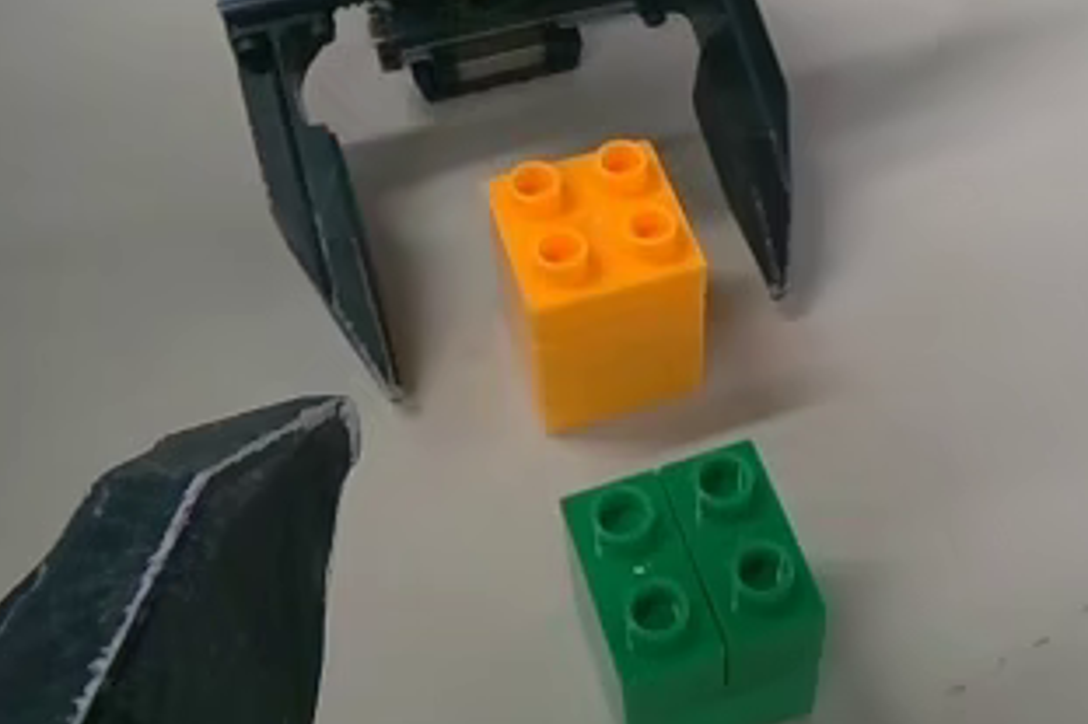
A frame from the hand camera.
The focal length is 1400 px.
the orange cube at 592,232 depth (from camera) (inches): 9.0
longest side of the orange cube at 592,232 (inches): 1.9
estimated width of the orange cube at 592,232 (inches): 1.2
